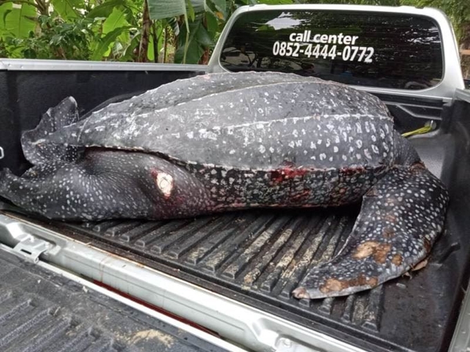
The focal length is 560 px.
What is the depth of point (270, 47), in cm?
346.9
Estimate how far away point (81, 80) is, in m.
2.931
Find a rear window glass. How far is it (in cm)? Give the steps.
Location: (338, 47)
Edge pixels: (226, 41), (442, 53)
Size in pixels = sqrt((442 - 226)^2 + (53 - 41)^2) = 216 px
Real size ≈ 126.0 cm
Depth = focal length * real size / size in pixels = 560 * 126.0 / 216 = 326.7 cm
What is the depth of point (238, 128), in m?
2.638
